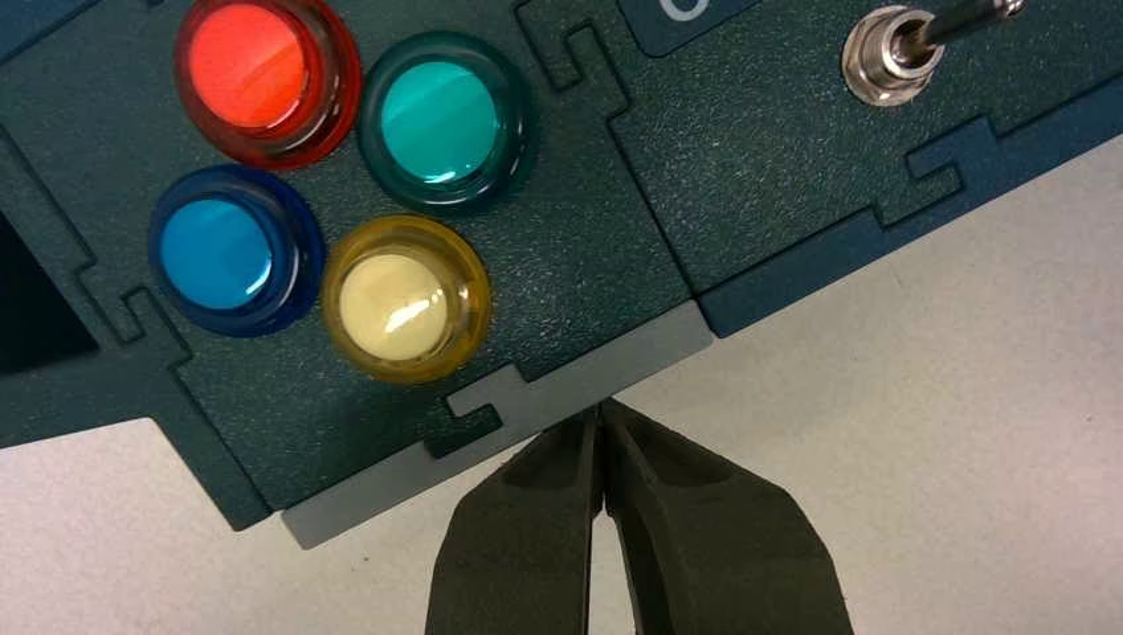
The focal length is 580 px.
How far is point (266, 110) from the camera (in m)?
0.101
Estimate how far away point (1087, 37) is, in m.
0.104
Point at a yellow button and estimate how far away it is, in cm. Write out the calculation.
Pixel: (403, 298)
Edge pixels: (406, 214), (406, 384)
Size in the image = 384 - 214 = 170 px
Actual size ≈ 3.3 cm
Distance from the camera = focal length × actual size / size in the image = 580 × 3.3 / 170 = 11.3 cm
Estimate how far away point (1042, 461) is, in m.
0.214
